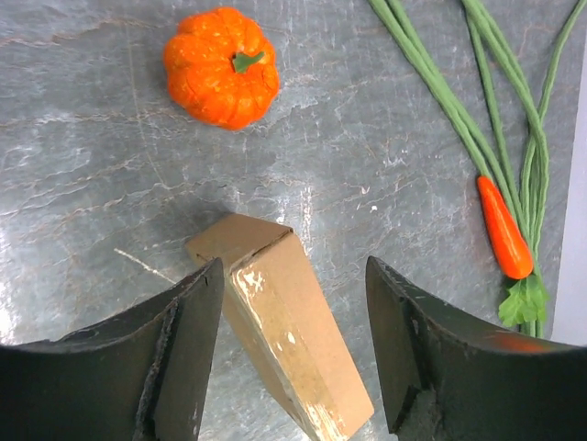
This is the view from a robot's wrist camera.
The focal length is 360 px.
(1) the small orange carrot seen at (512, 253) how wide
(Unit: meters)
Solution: Close to 0.037 meters.
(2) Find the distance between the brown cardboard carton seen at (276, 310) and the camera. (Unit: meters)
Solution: 0.227 meters from the camera.
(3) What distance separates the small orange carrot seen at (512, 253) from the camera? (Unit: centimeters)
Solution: Close to 50.7 centimeters.
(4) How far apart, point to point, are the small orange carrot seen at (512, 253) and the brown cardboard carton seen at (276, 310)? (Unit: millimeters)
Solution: 423 millimeters or so.
